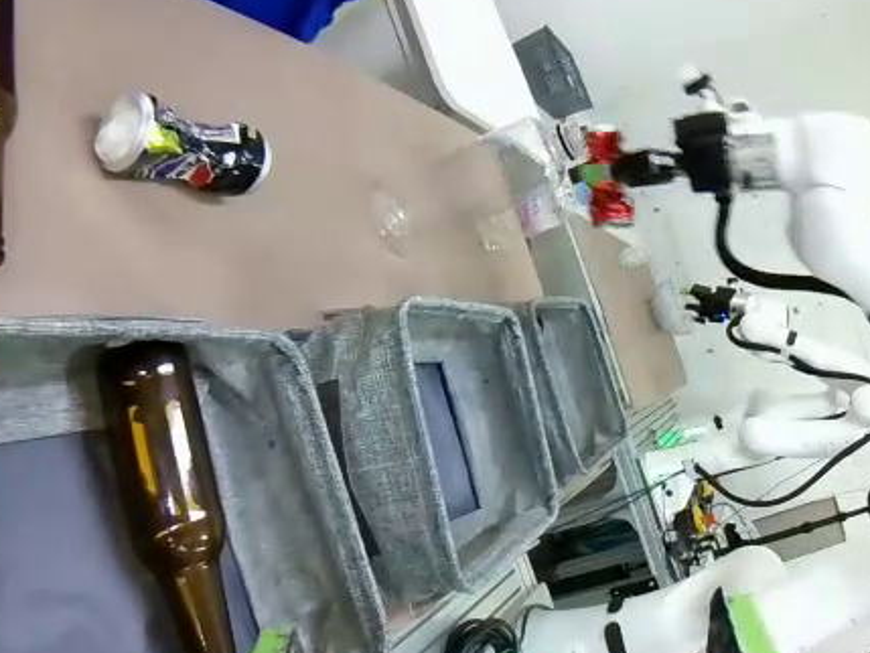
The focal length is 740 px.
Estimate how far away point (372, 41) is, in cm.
131.6
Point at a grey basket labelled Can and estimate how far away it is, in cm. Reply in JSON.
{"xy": [370, 353], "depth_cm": 50.5}
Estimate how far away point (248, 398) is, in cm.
46.3
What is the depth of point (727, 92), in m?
3.164
